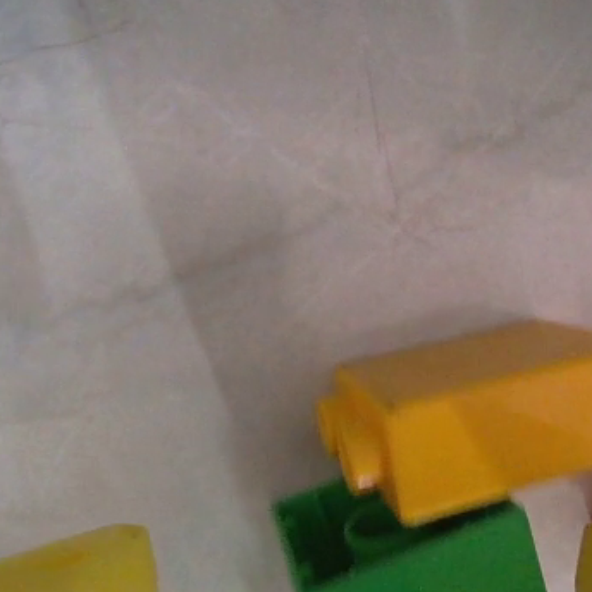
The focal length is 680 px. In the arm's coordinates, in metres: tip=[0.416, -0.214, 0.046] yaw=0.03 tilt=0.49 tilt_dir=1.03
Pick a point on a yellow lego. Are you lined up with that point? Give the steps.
Yellow lego: pixel (448, 424)
Spot straight below the gripper: (365, 560)
Offset right in the picture ≈ 0.008 m
Offset up in the picture ≈ 0.021 m
Picture right, in the arm's axes = (cos(yaw), sin(yaw)) = (cos(0.03), sin(0.03)) = (1.000, 0.030)
Picture up, in the arm's axes = (-sin(yaw), cos(yaw)) = (-0.030, 1.000)
Move = offset right × picture right + offset up × picture up = 0.008 × (1.000, 0.030) + 0.021 × (-0.030, 1.000) = (0.007, 0.021) m
Goal = tip + move = (0.416, -0.214) + (0.007, 0.021) = (0.423, -0.193) m
Length of the move = √(0.007² + 0.021²) = 0.022 m
Lined up (within 0.02 m)? 0.022 ≥ 0.02, so no
